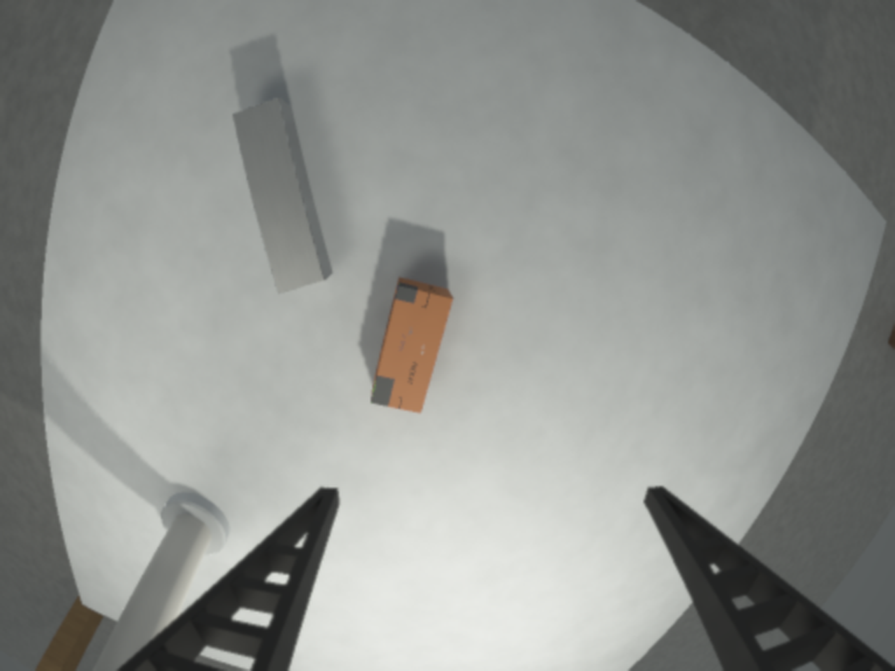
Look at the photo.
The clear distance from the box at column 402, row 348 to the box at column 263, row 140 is 59mm.
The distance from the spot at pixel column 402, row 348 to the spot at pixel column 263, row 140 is 211mm.
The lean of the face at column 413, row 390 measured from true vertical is 90 deg.
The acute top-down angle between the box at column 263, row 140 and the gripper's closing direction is 76 deg.
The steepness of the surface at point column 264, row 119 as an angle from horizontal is 0 deg.
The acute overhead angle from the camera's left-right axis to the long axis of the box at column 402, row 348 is 75 deg.
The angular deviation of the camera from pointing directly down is 18 deg.
